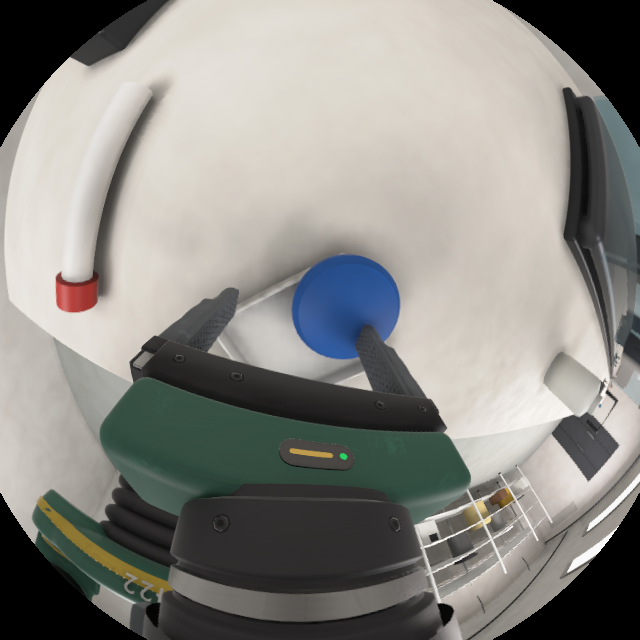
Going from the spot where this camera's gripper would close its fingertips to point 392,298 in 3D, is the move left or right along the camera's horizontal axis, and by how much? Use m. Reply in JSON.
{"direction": "right", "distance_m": 0.082}

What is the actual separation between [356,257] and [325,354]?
0.308ft

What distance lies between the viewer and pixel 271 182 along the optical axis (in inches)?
7.06

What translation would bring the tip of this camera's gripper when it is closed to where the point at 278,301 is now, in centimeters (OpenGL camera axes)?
(-2.6, 1.9, -3.9)

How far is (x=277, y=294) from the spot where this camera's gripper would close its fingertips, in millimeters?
51

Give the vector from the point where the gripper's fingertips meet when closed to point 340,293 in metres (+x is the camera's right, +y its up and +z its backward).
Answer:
(0.034, 0.021, 0.006)

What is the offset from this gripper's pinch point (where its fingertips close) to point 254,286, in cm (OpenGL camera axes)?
(-5.1, 3.4, -3.4)

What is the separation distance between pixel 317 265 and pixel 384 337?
93mm

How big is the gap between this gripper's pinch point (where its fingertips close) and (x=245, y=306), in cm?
5.7

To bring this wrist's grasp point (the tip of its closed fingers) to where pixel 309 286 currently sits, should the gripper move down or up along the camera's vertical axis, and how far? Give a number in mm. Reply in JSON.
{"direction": "up", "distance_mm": 27}

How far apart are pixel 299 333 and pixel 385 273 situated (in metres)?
0.095

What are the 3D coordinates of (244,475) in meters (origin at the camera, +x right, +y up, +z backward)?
(-0.016, -0.032, -0.036)

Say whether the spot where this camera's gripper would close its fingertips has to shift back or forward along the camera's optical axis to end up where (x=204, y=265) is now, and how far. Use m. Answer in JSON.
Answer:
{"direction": "forward", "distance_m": 0.020}

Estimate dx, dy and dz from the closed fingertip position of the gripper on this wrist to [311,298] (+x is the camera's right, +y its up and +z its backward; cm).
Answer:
(1.0, 1.7, 0.3)

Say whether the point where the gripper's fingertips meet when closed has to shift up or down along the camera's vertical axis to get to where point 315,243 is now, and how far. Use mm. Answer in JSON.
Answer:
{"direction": "up", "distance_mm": 75}

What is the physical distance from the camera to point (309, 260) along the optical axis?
0.701ft

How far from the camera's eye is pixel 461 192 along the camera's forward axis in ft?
0.624

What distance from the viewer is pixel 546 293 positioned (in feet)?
0.841

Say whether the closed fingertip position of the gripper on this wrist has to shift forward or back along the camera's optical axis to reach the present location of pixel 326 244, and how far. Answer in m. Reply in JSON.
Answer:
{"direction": "forward", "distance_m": 0.024}

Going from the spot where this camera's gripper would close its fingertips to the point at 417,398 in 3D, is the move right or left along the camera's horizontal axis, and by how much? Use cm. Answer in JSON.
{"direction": "right", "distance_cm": 5.9}
